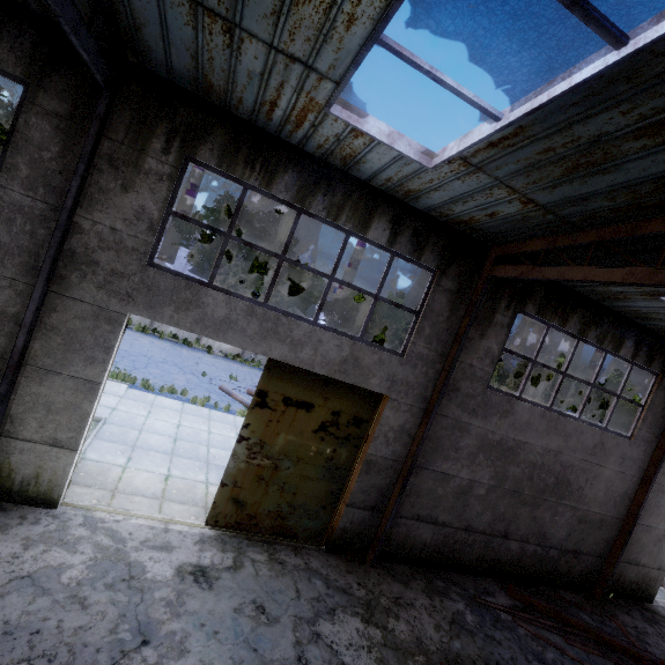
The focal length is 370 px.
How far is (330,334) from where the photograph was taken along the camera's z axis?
25.4 ft

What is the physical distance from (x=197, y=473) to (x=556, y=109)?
34.2 ft

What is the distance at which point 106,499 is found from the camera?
302 inches

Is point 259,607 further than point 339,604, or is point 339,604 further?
point 339,604

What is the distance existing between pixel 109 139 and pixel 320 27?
13.3ft

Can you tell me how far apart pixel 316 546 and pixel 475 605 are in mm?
4013

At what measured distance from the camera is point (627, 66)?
135 inches

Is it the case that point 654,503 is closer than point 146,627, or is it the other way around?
point 146,627

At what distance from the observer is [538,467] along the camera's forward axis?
10232mm

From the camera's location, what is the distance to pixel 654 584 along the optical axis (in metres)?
12.7

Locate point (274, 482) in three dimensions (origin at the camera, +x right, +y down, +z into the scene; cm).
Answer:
(-128, 329, 822)

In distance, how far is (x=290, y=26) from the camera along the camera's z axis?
4121 mm

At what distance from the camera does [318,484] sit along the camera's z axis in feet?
28.1

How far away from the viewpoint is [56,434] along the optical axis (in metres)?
6.52

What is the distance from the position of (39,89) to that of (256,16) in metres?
3.95

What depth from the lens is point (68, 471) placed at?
670 cm

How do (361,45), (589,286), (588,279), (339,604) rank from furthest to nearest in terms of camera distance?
1. (589,286)
2. (339,604)
3. (588,279)
4. (361,45)

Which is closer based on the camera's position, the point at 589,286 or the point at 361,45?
the point at 361,45

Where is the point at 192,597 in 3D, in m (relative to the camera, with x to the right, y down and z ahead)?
(-2.33, 4.38, 6.23)

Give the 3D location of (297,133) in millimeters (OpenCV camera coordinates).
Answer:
(-619, -3527, 6390)

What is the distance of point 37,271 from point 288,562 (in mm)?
7329

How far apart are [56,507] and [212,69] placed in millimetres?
8002

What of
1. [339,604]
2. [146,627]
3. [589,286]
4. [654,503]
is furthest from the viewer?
[654,503]
